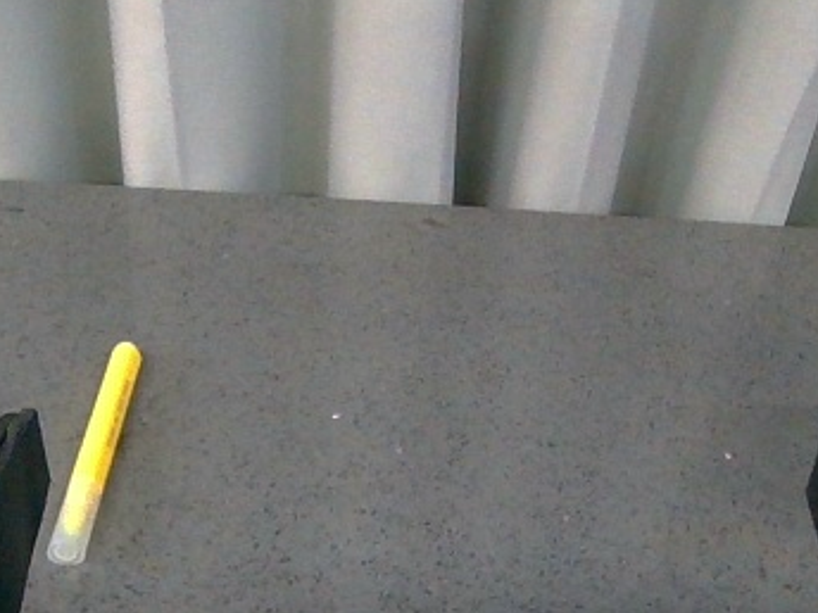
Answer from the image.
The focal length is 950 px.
To line the gripper up with the yellow marker, it needs to move 11.7 cm to the left.
Along the gripper's pointing direction, the yellow marker lies ahead of the fingertips by 22.4 cm.
The vertical component of the yellow marker's offset from the gripper axis, in the wrist image, is 22.9 cm down.
